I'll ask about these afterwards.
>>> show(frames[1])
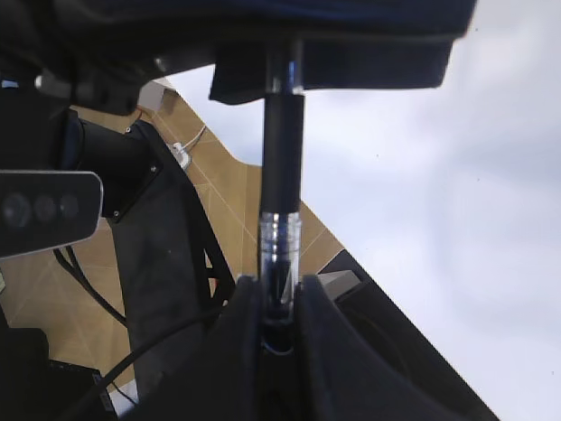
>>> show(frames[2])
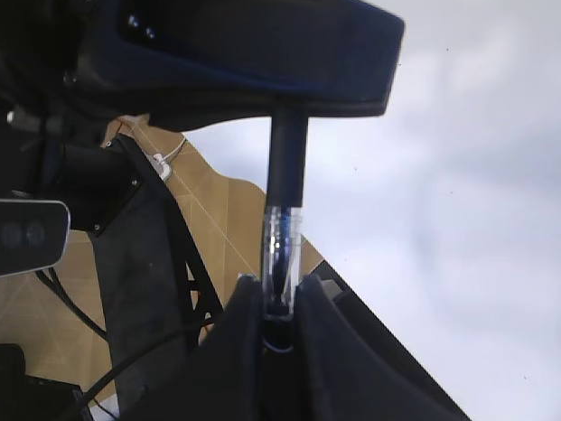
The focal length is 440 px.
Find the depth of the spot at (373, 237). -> The spot at (373, 237) sits about 39.4 cm away.
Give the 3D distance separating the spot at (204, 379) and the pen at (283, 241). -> Roughly 3.8 cm in a straight line.
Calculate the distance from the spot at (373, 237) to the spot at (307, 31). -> roughly 31.8 cm
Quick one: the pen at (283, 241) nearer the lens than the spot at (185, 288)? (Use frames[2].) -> yes
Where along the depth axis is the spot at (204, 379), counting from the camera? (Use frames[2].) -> The depth is 7.3 cm.
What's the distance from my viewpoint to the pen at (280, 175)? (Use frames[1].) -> Somewhere near 9.7 cm.
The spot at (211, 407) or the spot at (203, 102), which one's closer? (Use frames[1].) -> The spot at (211, 407) is the nearer one.
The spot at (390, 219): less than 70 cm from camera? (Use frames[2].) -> yes
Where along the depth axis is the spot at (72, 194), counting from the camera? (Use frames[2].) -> Depth: 46.8 cm.
